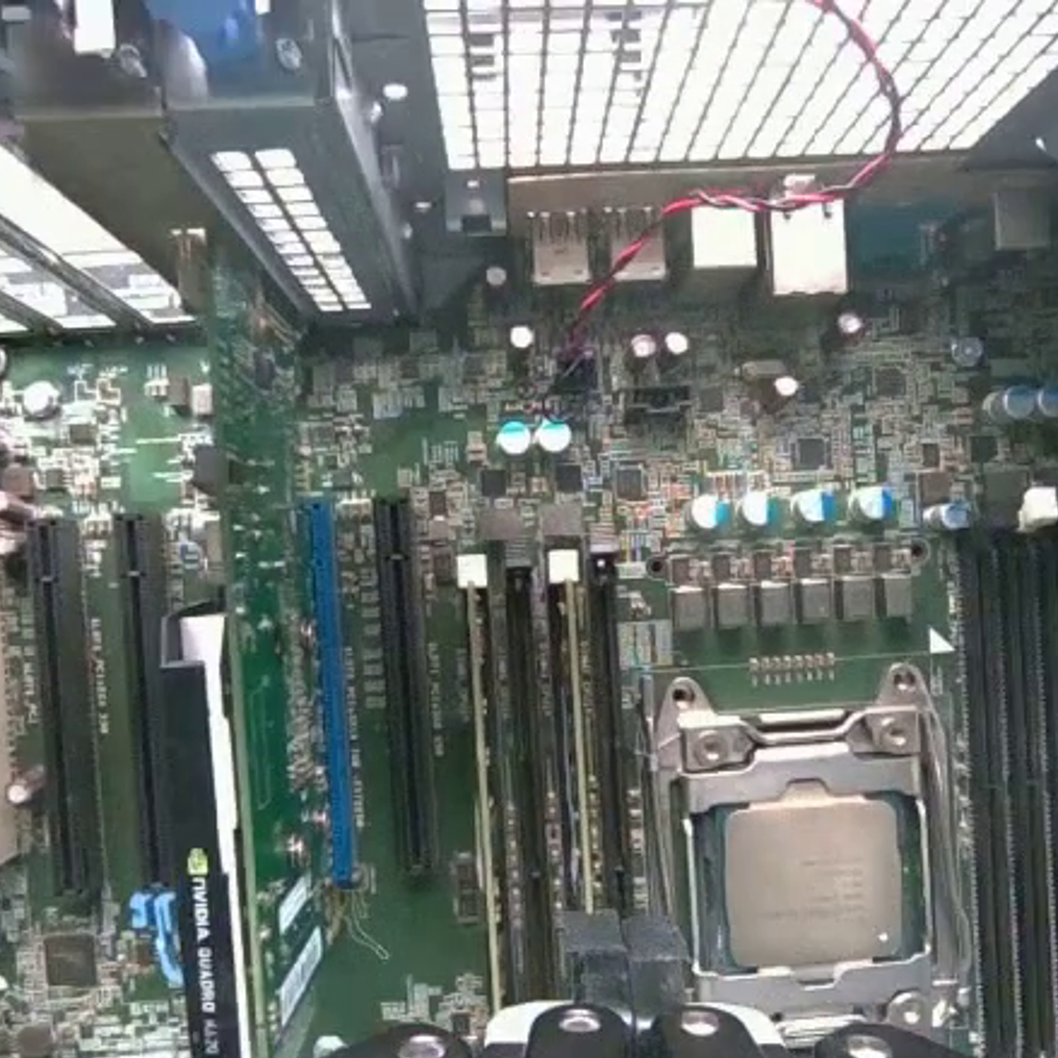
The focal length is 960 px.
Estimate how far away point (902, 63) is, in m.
0.164
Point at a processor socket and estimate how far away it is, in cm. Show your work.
Location: (815, 871)
Endpoints: (798, 712), (815, 1023)
Span in the image = √((815 − 798)² + (1023 − 712)²) = 311 px
Physical span ≈ 7.8 cm
Distance from the camera = focal length × physical span / span in the image = 960 × 7.8 / 311 = 24.1 cm
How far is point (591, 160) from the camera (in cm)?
19.5
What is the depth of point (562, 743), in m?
0.235
